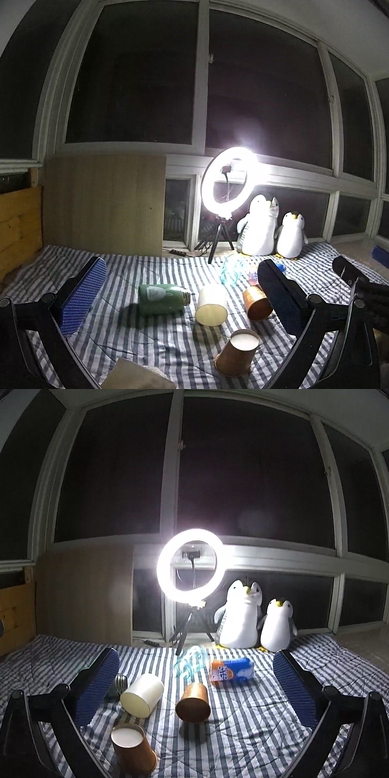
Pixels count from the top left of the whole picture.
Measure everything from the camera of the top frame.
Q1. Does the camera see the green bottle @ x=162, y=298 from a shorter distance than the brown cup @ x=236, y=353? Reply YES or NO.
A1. NO

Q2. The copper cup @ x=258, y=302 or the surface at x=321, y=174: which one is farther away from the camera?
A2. The surface at x=321, y=174

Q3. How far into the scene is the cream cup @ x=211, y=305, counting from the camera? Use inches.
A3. 14.3 inches

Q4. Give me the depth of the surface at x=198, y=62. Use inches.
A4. 29.0 inches

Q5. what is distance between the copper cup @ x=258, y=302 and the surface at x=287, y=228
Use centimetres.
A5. 48.4 centimetres

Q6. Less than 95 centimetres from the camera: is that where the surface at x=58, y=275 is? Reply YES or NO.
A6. YES

